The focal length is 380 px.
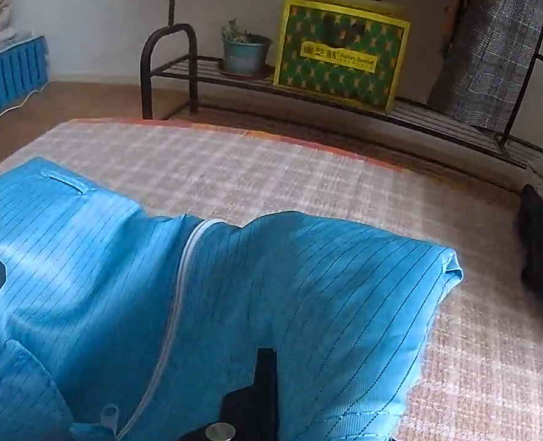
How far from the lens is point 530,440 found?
0.729 ft

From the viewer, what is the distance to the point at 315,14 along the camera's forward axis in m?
0.87

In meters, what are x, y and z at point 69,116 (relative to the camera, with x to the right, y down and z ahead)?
(-0.857, -0.465, 1.394)

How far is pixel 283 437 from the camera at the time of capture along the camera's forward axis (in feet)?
0.25

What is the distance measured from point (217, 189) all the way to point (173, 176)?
0.230 ft

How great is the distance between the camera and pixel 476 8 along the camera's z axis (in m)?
0.64

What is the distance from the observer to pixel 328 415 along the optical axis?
0.243 feet

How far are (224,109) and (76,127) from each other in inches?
31.71

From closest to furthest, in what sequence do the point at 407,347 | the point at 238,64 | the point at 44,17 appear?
1. the point at 407,347
2. the point at 238,64
3. the point at 44,17

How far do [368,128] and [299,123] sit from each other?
0.25 m

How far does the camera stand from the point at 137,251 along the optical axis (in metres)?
0.20

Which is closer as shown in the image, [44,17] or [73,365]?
[73,365]

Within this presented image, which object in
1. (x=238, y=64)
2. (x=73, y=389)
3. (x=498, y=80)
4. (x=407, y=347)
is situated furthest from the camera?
(x=238, y=64)

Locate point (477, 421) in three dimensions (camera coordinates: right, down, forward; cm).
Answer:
(16.9, 16.1, 24.0)

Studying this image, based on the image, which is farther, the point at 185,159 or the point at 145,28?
the point at 145,28

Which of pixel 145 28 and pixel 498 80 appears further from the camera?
pixel 145 28

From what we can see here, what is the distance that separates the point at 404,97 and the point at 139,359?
3.915ft

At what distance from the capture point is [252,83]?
1.05m

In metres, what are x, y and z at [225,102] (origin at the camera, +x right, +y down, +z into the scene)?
(-0.182, -0.469, 1.424)

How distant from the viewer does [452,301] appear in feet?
1.13

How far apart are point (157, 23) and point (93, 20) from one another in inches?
14.71

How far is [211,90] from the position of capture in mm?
1409

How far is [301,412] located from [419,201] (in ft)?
1.49
